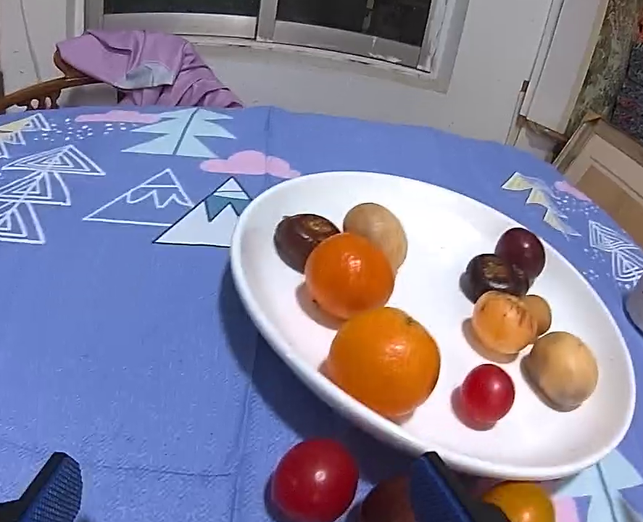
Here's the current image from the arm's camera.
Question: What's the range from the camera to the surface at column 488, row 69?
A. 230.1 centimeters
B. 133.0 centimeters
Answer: B. 133.0 centimeters

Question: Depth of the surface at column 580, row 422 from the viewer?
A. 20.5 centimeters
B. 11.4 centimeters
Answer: A. 20.5 centimeters

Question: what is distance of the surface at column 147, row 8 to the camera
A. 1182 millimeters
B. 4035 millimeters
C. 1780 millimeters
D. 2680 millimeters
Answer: A. 1182 millimeters

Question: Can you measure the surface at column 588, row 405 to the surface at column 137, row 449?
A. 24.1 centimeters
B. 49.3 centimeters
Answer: A. 24.1 centimeters

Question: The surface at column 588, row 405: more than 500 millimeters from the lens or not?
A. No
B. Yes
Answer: A. No

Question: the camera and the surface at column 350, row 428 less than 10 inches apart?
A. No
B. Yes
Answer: B. Yes

